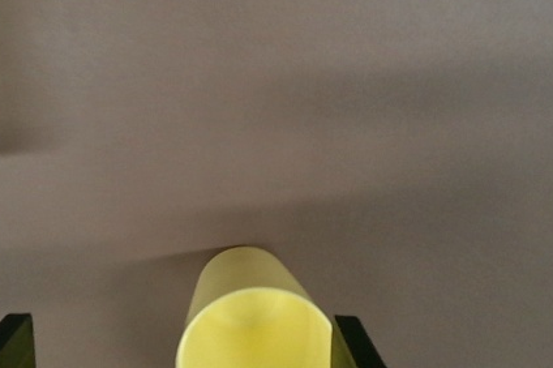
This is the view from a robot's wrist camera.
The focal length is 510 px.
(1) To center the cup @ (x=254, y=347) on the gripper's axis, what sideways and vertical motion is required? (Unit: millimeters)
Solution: Move 33 mm to the right and 59 mm down.
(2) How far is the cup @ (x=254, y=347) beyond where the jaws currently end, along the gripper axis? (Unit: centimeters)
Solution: Something like 12 cm.
